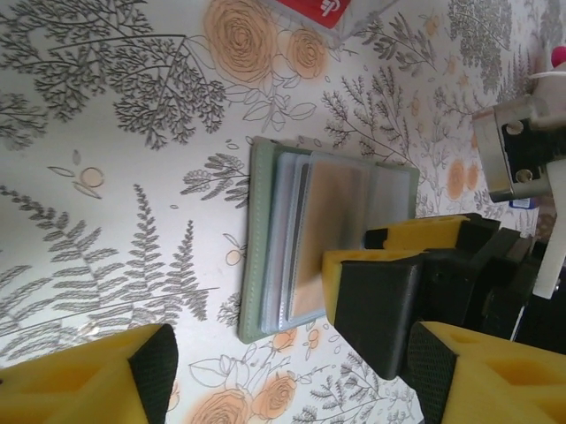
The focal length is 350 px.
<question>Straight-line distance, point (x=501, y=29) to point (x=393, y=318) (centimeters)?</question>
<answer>around 37 centimeters</answer>
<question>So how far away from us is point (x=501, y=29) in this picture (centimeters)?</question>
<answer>around 36 centimeters</answer>
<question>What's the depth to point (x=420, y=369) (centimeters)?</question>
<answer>around 9 centimeters</answer>
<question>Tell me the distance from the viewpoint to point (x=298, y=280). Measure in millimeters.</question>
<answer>around 201 millimeters</answer>
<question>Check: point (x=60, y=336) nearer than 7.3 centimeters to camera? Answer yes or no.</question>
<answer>no</answer>
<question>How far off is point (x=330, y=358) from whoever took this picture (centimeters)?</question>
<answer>around 24 centimeters</answer>
